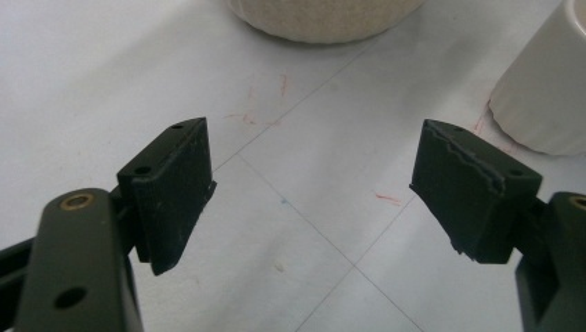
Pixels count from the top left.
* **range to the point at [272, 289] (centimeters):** 14.5
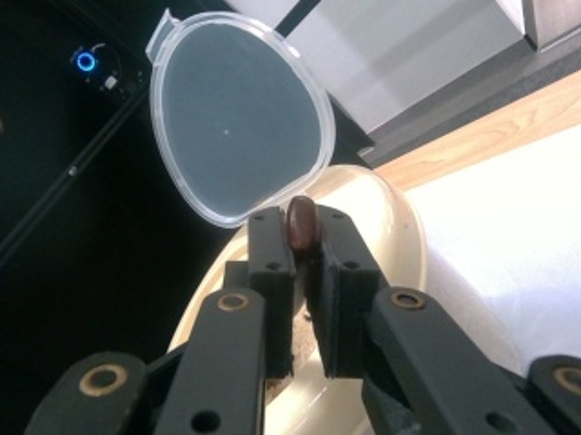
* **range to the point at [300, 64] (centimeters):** 20.0
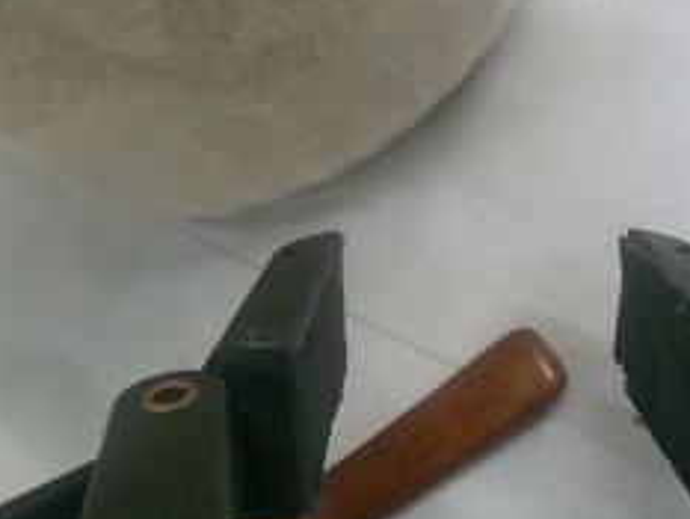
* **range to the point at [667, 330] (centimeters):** 7.9
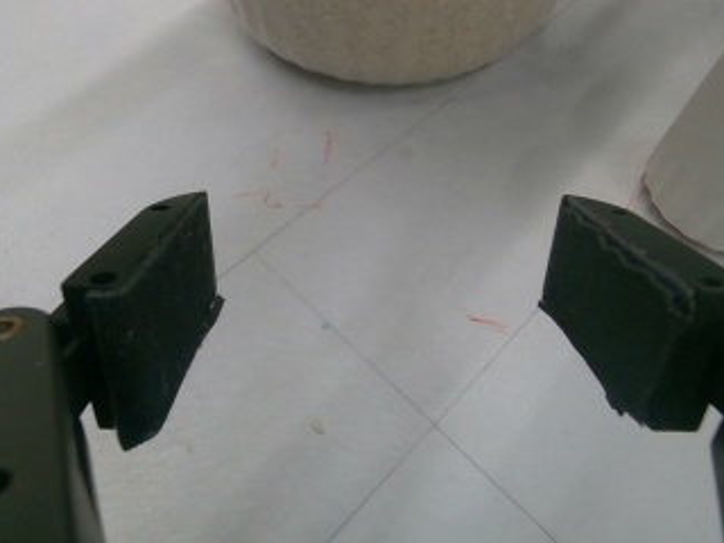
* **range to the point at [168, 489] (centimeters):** 14.6
